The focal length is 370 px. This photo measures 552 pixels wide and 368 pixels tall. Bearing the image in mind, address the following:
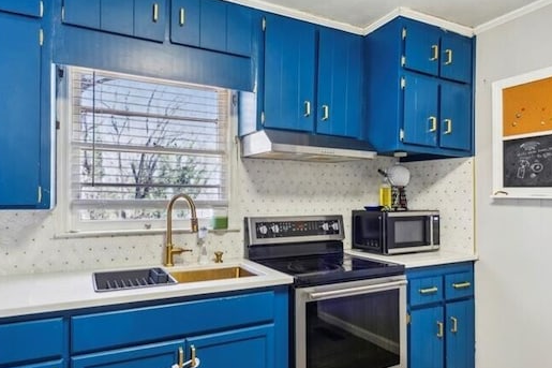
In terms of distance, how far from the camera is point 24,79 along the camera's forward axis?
160cm

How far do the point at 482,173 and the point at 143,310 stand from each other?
2.28 meters

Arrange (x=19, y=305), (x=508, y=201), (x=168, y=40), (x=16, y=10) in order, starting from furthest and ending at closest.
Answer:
(x=508, y=201), (x=168, y=40), (x=16, y=10), (x=19, y=305)

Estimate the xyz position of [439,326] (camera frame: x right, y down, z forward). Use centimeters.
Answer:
(104, 91, 237)

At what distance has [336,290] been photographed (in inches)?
75.8

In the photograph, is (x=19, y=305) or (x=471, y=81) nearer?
(x=19, y=305)

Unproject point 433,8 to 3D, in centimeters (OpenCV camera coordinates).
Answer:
(97, -108, 238)

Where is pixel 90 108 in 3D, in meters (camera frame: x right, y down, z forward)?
(-1.01, -0.41, 2.04)

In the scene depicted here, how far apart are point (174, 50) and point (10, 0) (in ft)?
2.33

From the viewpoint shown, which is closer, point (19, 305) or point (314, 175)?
point (19, 305)

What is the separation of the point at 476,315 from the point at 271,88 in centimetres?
205

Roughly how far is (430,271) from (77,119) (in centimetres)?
225

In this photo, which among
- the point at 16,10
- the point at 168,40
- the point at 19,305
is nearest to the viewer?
the point at 19,305

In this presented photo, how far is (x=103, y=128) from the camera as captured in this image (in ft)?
6.82

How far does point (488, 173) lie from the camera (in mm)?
2524

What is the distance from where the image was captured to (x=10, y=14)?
5.20ft

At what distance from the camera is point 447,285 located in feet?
7.94

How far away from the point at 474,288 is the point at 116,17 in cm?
271

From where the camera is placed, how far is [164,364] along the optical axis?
5.01 feet

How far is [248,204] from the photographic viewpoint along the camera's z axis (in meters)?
2.42

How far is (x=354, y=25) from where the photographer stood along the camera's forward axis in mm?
2592

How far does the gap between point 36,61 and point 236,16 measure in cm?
106

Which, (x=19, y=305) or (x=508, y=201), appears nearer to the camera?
(x=19, y=305)
